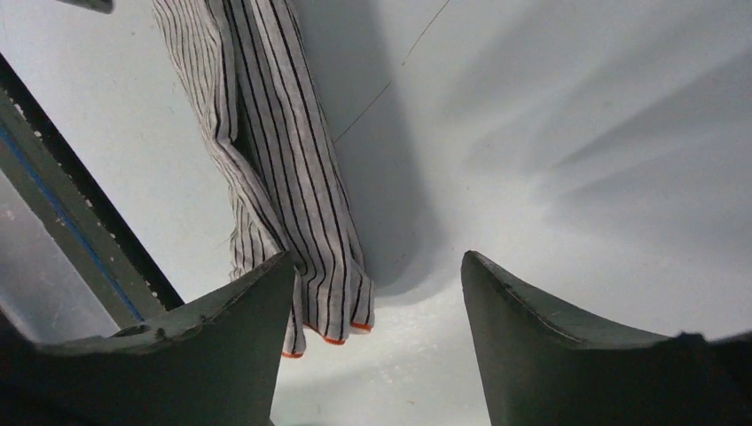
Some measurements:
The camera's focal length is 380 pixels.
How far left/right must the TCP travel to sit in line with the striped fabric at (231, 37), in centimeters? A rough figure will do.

left 6

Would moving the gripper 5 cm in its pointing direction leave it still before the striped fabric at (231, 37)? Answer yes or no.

yes

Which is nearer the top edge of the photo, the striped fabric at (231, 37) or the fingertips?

the striped fabric at (231, 37)

